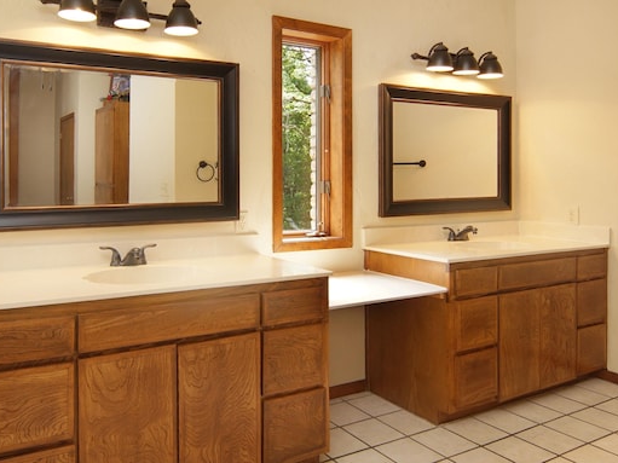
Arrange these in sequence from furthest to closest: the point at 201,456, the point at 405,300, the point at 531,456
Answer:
the point at 405,300 → the point at 531,456 → the point at 201,456

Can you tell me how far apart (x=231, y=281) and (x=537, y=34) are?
2.84 metres

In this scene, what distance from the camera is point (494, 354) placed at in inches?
118

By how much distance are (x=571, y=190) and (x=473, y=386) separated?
59.3 inches

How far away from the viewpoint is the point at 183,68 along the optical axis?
2.64 meters

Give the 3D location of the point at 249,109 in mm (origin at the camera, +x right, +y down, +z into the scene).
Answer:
(-292, -600, 2847)

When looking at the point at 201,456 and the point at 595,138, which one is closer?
the point at 201,456

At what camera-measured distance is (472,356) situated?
9.53ft

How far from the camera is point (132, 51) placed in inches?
99.5

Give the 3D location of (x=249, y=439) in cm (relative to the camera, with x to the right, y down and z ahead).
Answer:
(-23, 79, 220)

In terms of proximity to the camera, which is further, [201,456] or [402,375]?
[402,375]

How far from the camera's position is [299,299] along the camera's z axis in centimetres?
230

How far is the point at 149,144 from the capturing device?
260 cm

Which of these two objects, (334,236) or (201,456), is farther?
(334,236)

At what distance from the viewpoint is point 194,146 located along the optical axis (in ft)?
8.89

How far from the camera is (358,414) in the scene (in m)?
3.03

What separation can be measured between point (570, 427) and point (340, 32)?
232cm

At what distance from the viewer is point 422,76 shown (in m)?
3.46

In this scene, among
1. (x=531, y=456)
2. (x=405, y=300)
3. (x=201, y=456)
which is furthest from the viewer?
(x=405, y=300)

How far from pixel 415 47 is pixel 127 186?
189cm

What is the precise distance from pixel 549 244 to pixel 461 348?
991 mm

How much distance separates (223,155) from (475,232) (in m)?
1.73

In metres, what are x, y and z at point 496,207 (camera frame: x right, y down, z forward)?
(1.22, -0.16, 3.82)
